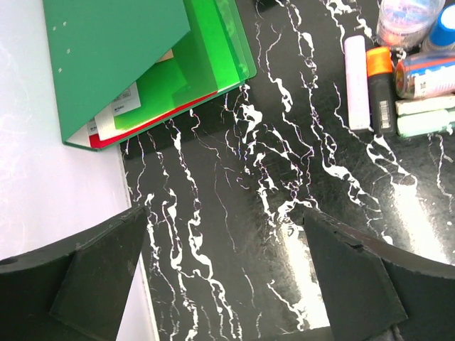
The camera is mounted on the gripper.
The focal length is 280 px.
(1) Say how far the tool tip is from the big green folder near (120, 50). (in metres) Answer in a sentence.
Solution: Measured at the fingertips, my distance to the big green folder near (120, 50) is 0.30m.
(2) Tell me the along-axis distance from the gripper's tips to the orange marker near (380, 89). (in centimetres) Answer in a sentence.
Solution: The along-axis distance from the fingertips to the orange marker near (380, 89) works out to 21cm.
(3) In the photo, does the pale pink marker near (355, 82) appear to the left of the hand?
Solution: No
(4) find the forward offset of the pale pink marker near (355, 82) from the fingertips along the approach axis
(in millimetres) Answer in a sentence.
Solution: Projected onto the approach axis, the distance from the fingertips to the pale pink marker near (355, 82) comes to 225mm.
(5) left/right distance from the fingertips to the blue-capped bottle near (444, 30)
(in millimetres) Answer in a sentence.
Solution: Seen from the wrist camera, the blue-capped bottle near (444, 30) is offset from the fingertips by 218mm right.
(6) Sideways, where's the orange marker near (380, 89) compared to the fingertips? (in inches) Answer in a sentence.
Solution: Relative to the jaws, the side-to-side position of the orange marker near (380, 89) is 7in right.
